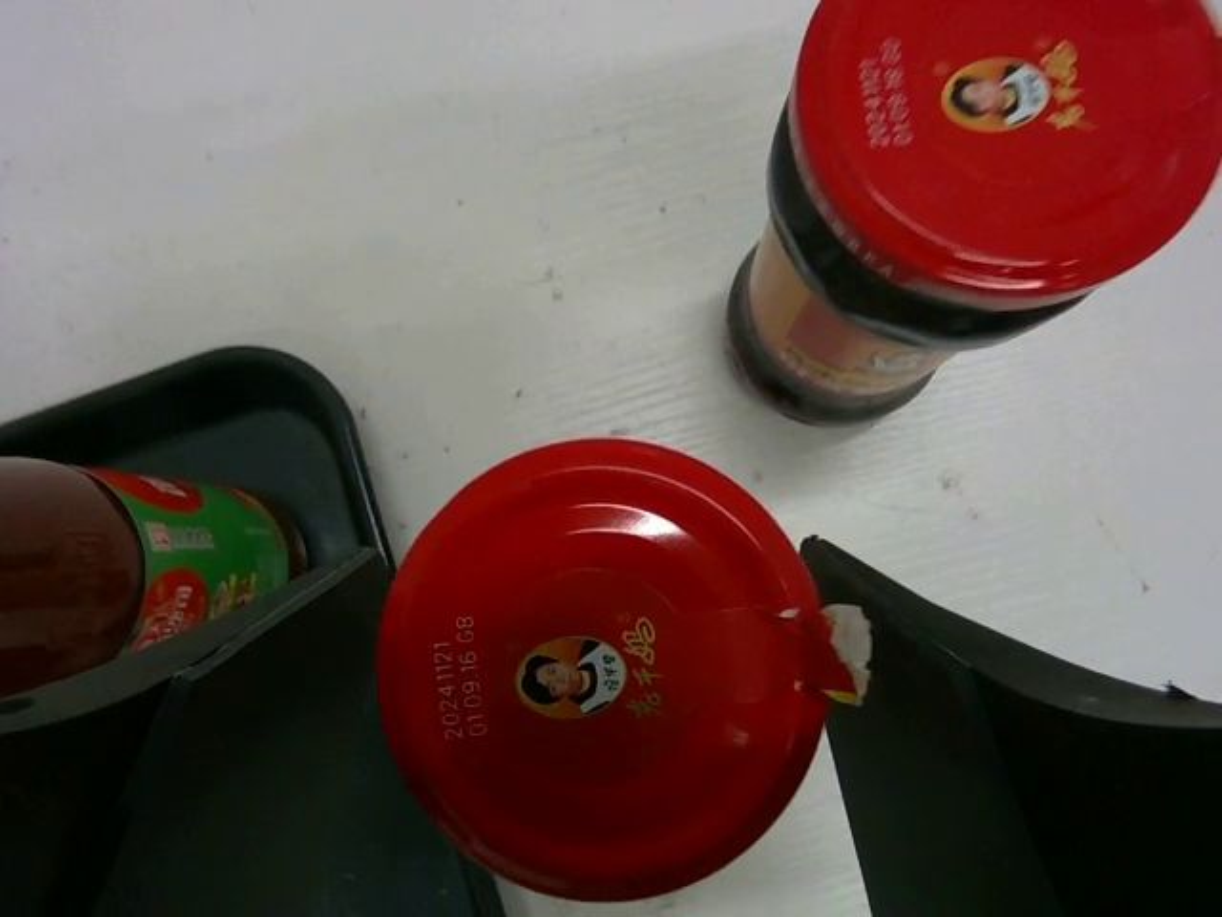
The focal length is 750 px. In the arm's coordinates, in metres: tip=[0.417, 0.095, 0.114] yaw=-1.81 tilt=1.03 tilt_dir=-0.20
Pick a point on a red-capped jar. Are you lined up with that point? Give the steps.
Red-capped jar: pixel (115, 564)
Going straight down, the gripper lands at: (589, 562)
Offset right in the image ≈ -0.101 m
Offset up in the image ≈ 0.001 m
Image right, in the arm's axes = (cos(yaw), sin(yaw)) = (cos(-1.81), sin(-1.81)) = (-0.237, -0.972)
Image up, in the arm's axes = (-sin(yaw), cos(yaw)) = (0.972, -0.237)
Move = offset right * image right + offset up * image up = -0.101 * (-0.237, -0.972) + 0.001 * (0.972, -0.237) = (0.025, 0.098) m
Target = tip + move = (0.417, 0.095) + (0.025, 0.098) = (0.442, 0.193) m
Length of the move = sqrt(0.025^2 + 0.098^2) = 0.101 m
Lined up (within 0.02 m)? 0.101 >= 0.02, so no
